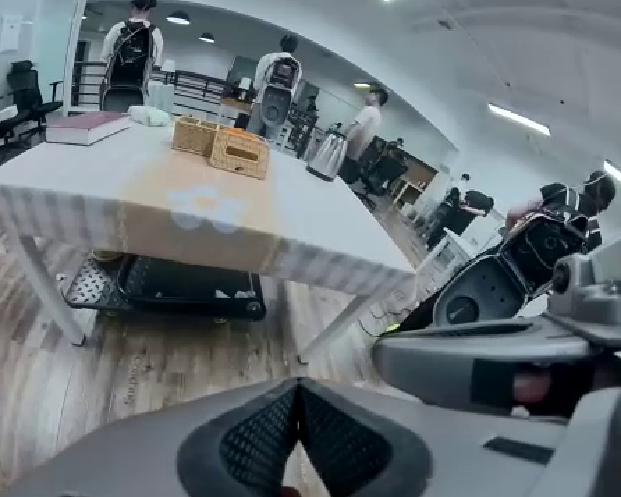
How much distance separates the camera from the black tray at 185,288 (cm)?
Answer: roughly 84 centimeters
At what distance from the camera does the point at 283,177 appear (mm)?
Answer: roughly 763 millimeters
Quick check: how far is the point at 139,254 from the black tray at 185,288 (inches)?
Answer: roughly 21 inches
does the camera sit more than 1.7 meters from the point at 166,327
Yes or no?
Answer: no
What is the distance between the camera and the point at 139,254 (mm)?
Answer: roughly 378 millimeters
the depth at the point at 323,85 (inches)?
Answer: roughly 200 inches
